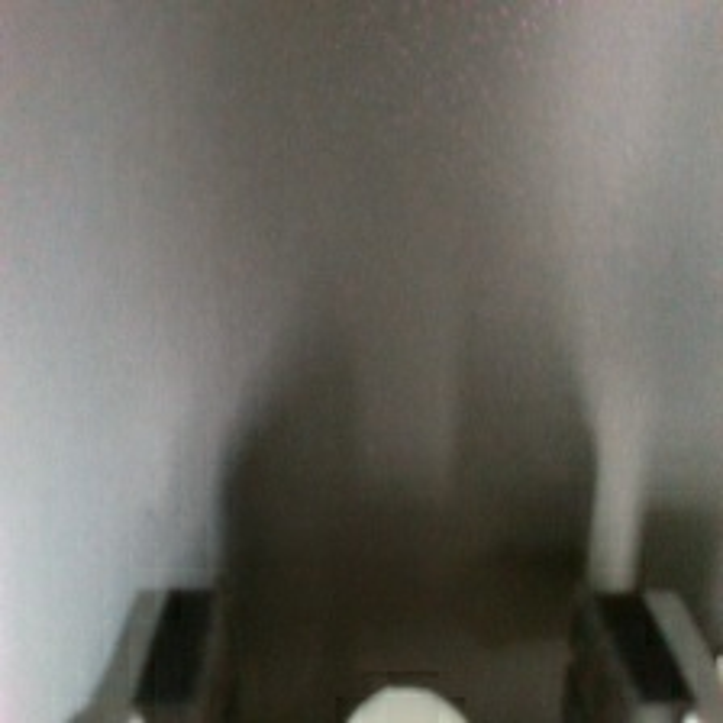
1. How far off is the point at (82, 643) from whoever took this picture? Report lengths in inches.
About 3.5 inches.
2. Tell me how far into the scene the point at (269, 108) sits, measured from the camera. Report lengths in inches.
About 2.9 inches.
3. From the camera, how far is the point at (614, 156)? Report lengths in inches.
About 3.0 inches.
4. From where this photo was taken, how far away is the point at (437, 405)? Report lengths in inches.
About 3.2 inches.
5. How far away from the viewer does the point at (272, 159) sit? Report lengths in inches.
About 2.9 inches.
6. From this vantage point, how far off is the point at (479, 540)? Report lengths in inches.
About 3.4 inches.
7. how far away is the point at (660, 153) from the camera in this shot
Report lengths in inches.
About 3.0 inches.
